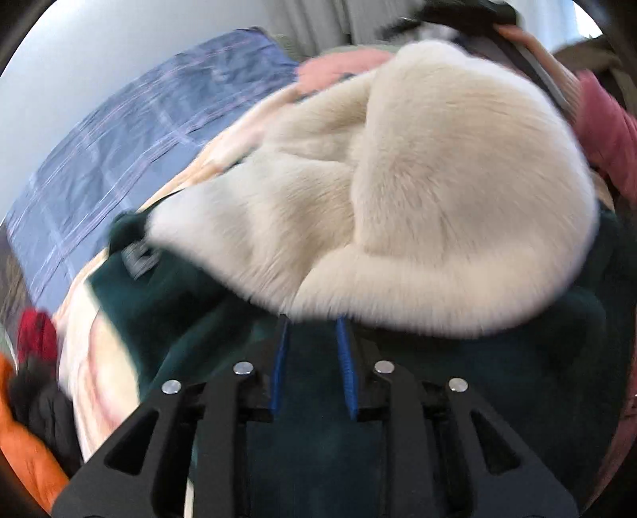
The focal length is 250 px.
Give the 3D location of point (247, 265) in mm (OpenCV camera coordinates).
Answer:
(-35, 3, 122)

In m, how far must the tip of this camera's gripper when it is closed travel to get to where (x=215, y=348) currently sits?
0.067

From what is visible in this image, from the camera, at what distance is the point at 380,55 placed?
41.9 cm

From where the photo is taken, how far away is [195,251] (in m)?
0.126

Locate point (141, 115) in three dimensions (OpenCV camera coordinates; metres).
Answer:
(-0.688, -0.563, 0.655)

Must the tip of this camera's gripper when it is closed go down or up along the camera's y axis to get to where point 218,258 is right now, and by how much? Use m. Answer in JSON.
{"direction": "up", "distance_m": 0.035}

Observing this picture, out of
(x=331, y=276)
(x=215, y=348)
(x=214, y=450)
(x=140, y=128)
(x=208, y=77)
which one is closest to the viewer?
(x=214, y=450)

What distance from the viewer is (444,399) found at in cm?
6.0

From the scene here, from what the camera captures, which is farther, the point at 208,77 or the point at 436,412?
the point at 208,77

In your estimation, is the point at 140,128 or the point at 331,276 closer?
the point at 331,276

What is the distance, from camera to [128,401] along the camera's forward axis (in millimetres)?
146

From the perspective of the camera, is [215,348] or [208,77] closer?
[215,348]

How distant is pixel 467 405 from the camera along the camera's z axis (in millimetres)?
52

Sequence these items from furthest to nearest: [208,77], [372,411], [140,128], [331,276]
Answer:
[208,77], [140,128], [331,276], [372,411]

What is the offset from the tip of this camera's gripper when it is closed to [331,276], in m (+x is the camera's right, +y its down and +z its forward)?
(0.007, -0.027, -0.015)

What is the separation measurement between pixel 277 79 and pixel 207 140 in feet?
1.601

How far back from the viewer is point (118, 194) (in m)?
0.627

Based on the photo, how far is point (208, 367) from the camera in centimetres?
13.1

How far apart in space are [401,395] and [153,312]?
6.46 inches

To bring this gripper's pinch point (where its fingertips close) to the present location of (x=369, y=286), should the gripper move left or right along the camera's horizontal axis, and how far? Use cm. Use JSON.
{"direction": "right", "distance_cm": 2.4}

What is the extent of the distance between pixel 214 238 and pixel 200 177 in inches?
16.20

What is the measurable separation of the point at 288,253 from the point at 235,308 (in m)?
0.063

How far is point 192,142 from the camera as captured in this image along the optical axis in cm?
69.3

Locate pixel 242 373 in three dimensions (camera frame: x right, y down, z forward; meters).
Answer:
(-0.024, 0.037, 0.071)

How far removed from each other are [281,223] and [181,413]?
3.87 inches

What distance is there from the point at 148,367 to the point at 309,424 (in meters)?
0.120

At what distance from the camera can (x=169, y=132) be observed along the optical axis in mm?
710
